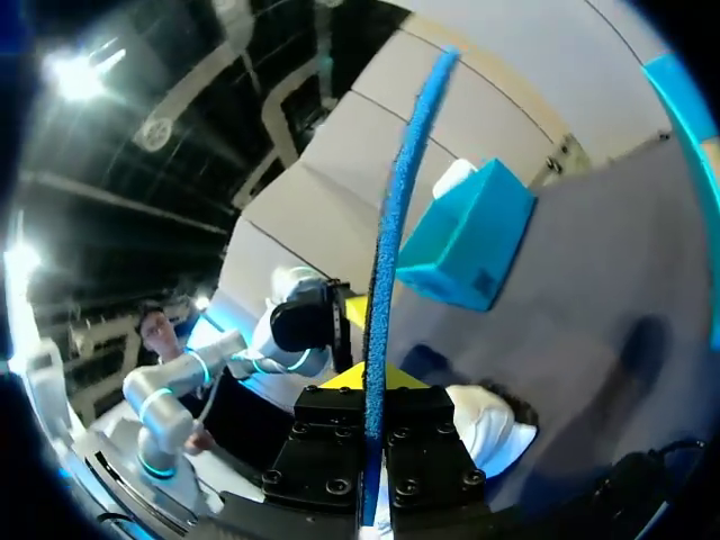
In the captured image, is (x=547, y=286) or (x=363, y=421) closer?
(x=363, y=421)

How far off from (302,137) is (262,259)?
4.791 metres

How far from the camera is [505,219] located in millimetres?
425

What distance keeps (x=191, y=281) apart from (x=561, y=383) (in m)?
7.548

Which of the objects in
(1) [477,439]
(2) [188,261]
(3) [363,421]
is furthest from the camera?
(2) [188,261]

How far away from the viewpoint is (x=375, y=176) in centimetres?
185.9

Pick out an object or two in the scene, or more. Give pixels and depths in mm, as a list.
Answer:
- shoe (484, 423): 178 mm
- insole (394, 213): 73 mm

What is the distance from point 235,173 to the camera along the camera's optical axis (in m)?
4.549

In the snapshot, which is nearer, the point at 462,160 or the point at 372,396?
the point at 372,396

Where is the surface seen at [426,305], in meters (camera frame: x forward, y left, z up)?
(0.691, -0.153, -0.085)

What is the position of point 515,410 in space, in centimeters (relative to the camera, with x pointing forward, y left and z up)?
(23.0, -18.0, -17.1)

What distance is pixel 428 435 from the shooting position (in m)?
0.063

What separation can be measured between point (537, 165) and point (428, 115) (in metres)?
2.363

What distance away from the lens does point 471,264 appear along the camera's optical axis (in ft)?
1.338

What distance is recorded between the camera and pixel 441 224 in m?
0.783

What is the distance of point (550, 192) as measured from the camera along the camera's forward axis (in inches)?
15.81

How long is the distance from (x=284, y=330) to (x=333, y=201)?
1706 mm

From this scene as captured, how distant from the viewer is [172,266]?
169.80 inches
